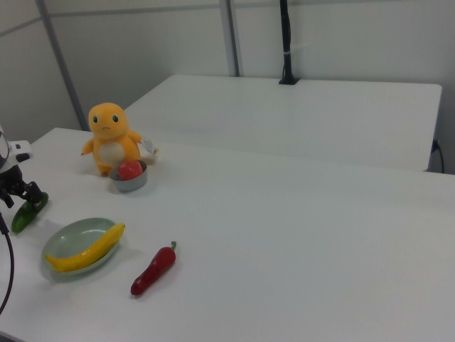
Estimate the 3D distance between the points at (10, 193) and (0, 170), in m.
0.120
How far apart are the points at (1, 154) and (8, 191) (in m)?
0.226
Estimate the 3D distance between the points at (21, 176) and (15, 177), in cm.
2.5
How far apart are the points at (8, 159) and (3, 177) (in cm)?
5.8
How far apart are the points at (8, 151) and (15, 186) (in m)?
0.113
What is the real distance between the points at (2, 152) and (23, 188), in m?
0.184
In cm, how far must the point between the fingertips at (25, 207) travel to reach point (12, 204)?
4.3
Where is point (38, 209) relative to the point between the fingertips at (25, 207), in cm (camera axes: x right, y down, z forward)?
4.8, 0.2, -2.4
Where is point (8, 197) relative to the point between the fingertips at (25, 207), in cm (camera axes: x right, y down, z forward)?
-4.4, -3.0, -1.1
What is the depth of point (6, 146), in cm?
105.6
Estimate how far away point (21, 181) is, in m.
1.181
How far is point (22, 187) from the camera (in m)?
1.182
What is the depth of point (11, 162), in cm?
112.2
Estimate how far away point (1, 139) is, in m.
1.033
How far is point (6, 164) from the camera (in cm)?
111.6
